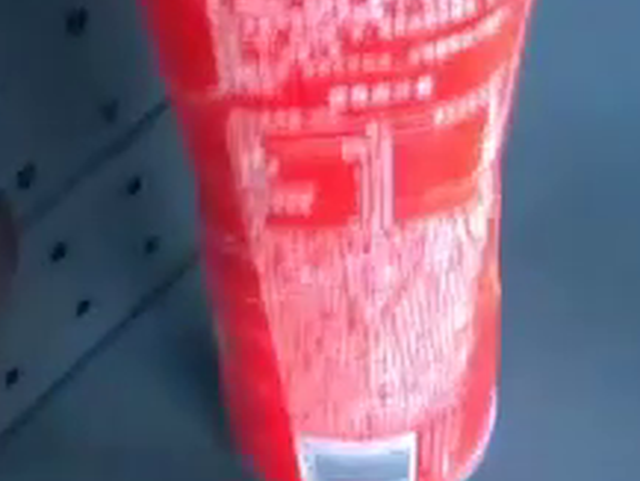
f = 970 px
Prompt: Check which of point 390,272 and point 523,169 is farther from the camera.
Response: point 523,169

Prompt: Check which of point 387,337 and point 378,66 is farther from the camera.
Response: point 387,337

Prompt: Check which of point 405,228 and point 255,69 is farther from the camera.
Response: point 405,228

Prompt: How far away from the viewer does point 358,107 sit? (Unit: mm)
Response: 138

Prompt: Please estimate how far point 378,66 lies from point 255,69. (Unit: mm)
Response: 17

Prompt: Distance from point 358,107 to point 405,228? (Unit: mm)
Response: 28

